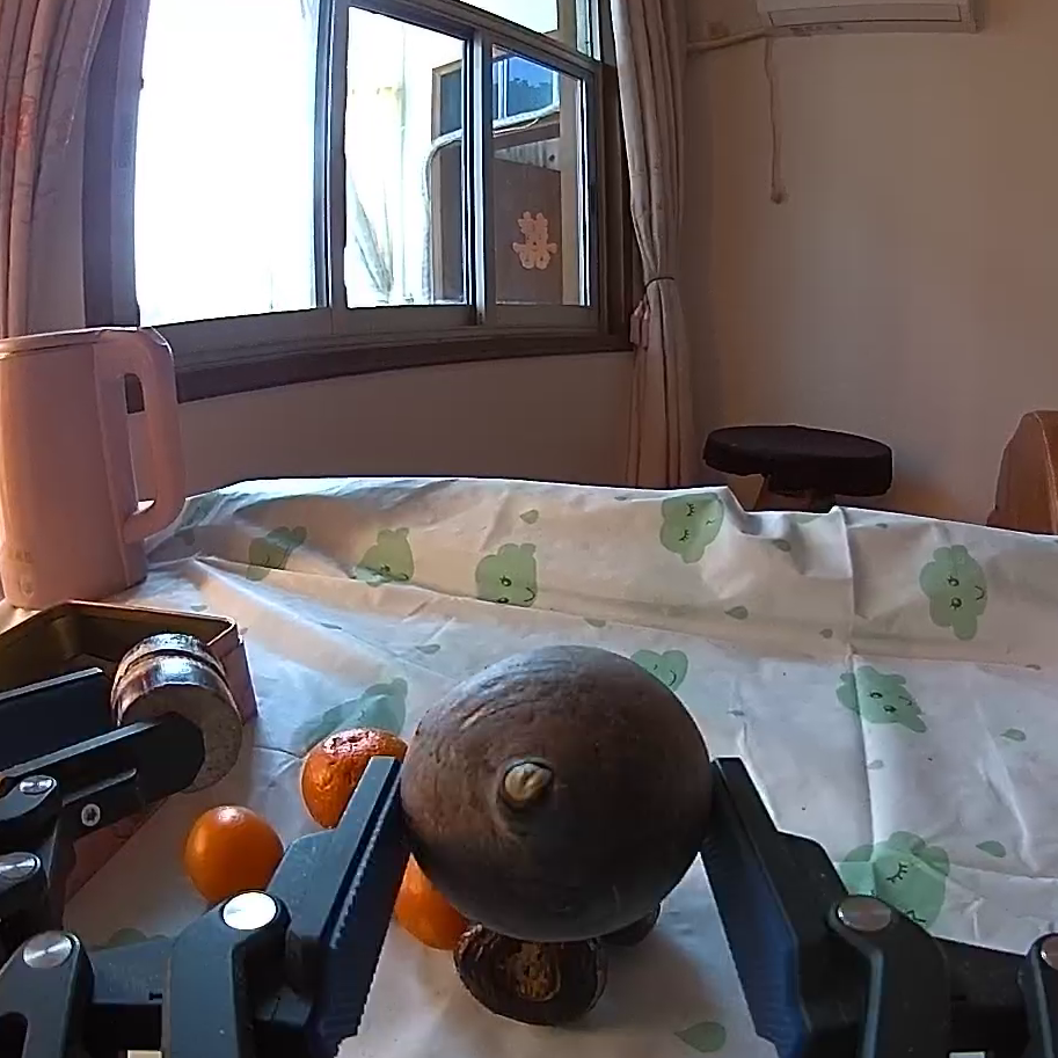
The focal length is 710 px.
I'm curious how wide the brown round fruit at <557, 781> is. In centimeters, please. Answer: About 4.5cm
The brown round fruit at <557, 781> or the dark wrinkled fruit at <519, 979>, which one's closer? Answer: The brown round fruit
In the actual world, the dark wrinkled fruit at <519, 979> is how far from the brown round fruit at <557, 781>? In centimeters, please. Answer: About 11.2cm
